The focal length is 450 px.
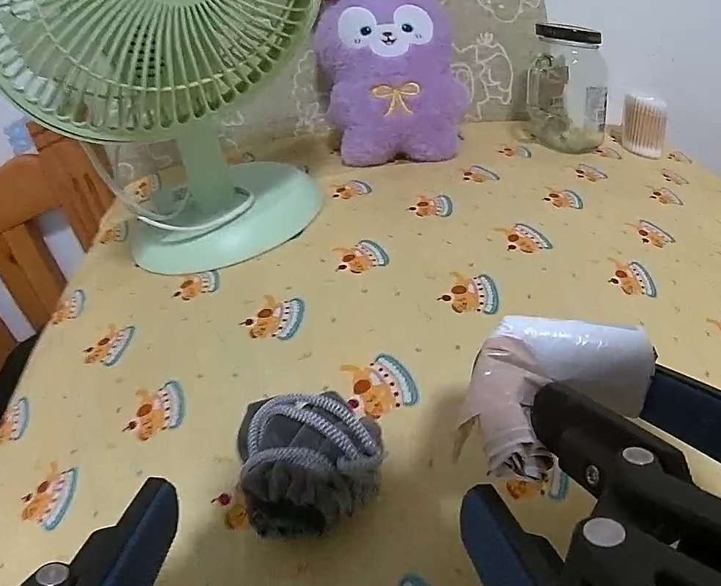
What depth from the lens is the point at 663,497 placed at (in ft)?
0.20

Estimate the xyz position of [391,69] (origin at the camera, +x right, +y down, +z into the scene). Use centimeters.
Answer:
(3.3, -21.0, 38.7)

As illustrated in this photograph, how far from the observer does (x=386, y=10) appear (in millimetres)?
383

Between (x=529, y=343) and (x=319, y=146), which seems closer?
(x=529, y=343)

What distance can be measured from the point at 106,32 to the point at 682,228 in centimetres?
42.5

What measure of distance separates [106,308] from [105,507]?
173 millimetres

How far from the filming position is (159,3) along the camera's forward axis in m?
0.18

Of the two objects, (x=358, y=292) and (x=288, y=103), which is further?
(x=288, y=103)

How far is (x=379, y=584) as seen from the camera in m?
0.14

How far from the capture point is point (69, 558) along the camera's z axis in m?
0.15

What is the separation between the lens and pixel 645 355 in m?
0.12

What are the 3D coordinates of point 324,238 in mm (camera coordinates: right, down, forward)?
(-26, -41, 334)

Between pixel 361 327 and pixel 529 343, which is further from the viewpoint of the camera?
pixel 361 327

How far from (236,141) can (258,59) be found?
10.53 inches

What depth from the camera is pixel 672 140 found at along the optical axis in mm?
555

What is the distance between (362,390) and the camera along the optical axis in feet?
0.70

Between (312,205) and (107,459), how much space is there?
0.25 meters

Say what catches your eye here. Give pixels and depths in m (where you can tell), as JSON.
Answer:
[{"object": "green desk fan", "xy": [158, 37], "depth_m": 0.189}, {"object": "cotton-swab tub", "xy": [645, 121], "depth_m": 0.424}, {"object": "purple plush toy", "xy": [389, 67], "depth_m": 0.386}, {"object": "glass jar", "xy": [568, 88]}]
